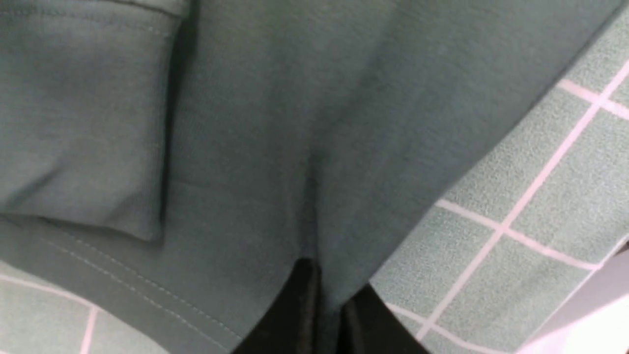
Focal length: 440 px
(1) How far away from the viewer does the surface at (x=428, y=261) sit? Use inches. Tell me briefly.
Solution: Maybe 6.3 inches.
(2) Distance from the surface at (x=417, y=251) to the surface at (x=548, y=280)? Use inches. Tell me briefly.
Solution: About 2.0 inches.
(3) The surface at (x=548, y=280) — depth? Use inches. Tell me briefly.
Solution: The camera is 6.4 inches from the surface at (x=548, y=280).
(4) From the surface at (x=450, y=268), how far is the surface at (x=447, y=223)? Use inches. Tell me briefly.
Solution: I'd say 0.8 inches.
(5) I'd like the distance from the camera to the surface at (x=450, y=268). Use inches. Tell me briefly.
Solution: 6.4 inches.
